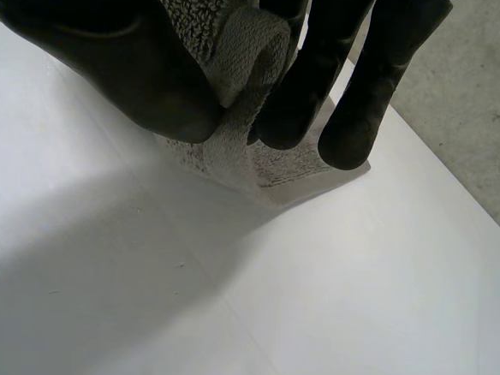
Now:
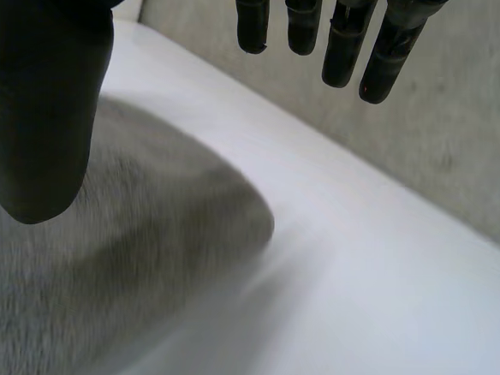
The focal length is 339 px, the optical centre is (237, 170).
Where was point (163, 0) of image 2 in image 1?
out of view
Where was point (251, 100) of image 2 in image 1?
out of view
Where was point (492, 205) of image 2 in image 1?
[418, 89]
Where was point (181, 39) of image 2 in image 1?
out of view
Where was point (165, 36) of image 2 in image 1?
out of view
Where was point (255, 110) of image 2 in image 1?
out of view
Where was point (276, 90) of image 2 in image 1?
out of view
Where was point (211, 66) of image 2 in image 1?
out of view
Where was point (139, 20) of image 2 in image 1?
out of view
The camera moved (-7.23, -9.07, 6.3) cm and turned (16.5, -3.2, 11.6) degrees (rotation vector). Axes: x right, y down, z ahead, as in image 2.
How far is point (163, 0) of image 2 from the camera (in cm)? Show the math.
Match in image 1: out of view, so can't triangulate
Estimated depth ~ 82.6 cm
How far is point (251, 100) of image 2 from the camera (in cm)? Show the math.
Match in image 1: out of view, so can't triangulate
Estimated depth ~ 66.7 cm
